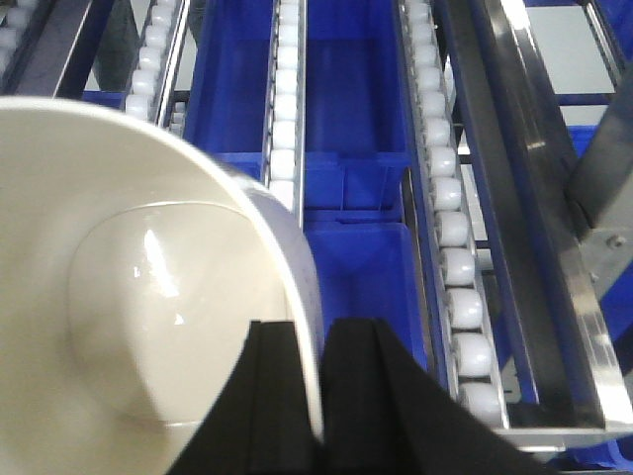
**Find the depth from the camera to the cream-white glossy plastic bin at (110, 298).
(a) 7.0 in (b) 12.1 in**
a

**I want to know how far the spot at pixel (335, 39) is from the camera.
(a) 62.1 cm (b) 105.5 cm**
b

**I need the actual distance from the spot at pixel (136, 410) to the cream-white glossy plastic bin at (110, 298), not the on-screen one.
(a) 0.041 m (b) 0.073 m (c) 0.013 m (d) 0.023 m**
a

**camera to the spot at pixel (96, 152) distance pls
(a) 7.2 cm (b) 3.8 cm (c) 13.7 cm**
c

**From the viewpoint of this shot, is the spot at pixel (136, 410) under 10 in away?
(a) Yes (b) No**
a

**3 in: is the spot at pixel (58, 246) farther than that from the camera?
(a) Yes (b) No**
a

